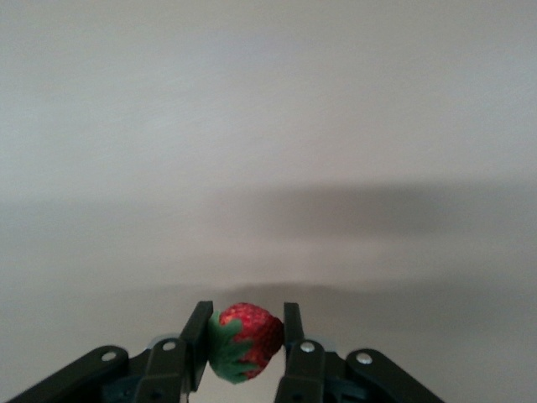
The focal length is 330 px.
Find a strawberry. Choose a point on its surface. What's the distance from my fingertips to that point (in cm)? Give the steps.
Where the fingertips would meet: at (249, 321), depth ≈ 16.4 cm
Strawberry: at (245, 333), depth ≈ 13.3 cm
Forward = object depth - fingertip depth = 13.3 - 16.4 = -3.1 cm
Right of the fingertips ≈ 0.0 cm
Down from the fingertips ≈ -0.6 cm
Straight-line distance = sqrt(forward^2 + right^2 + down^2) = sqrt((-3.1)^2 + 0.0^2 + (-0.6)^2) = 3.2 cm
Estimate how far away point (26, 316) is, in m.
0.213
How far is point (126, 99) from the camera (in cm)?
18.8
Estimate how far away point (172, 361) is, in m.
0.109
